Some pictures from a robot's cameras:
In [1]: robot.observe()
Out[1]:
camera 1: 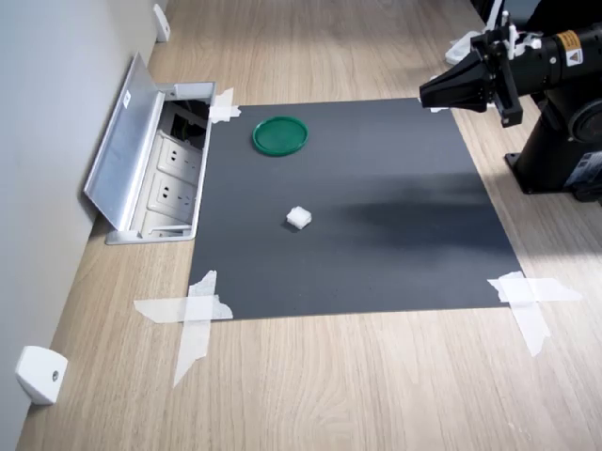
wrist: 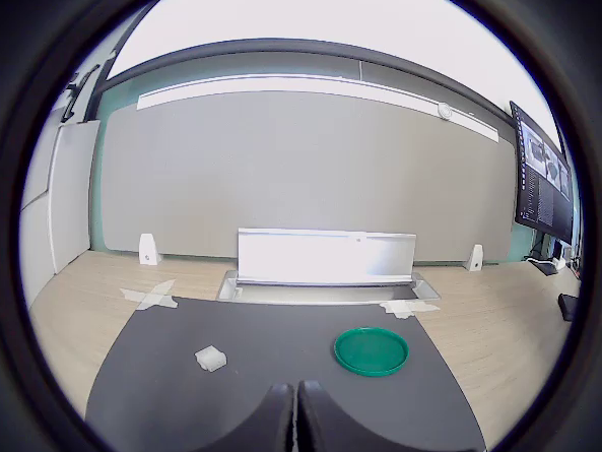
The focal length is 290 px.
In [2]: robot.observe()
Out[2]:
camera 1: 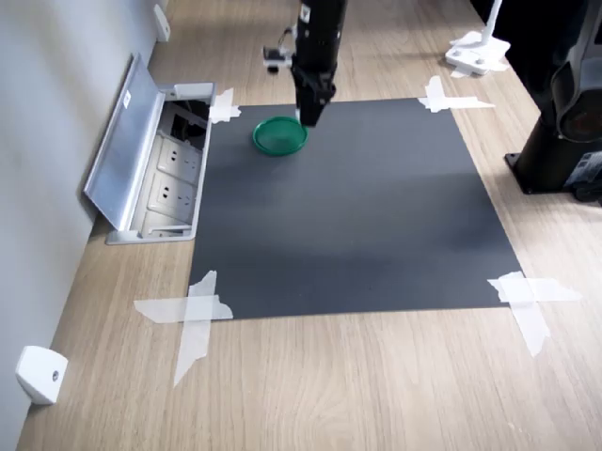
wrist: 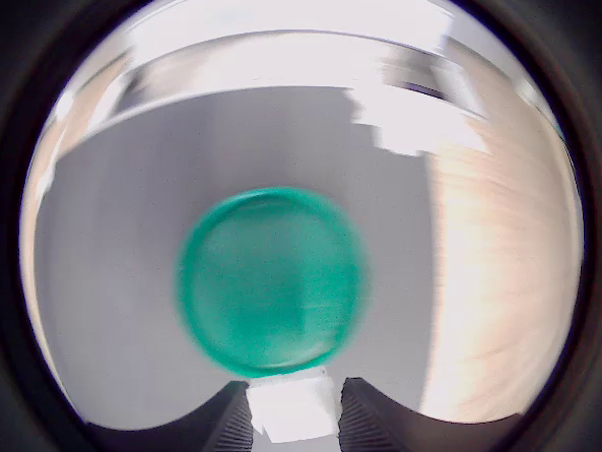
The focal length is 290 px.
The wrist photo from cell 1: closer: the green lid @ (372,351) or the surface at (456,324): green lid @ (372,351)
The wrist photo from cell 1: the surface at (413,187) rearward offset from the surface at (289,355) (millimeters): 205
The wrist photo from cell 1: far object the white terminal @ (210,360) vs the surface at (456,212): surface at (456,212)
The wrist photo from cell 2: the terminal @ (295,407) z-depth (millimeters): 112
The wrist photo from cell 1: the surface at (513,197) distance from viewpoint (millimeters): 500
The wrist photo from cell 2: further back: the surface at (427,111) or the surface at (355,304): surface at (427,111)
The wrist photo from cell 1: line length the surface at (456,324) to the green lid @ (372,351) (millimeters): 150
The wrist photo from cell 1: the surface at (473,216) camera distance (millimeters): 506
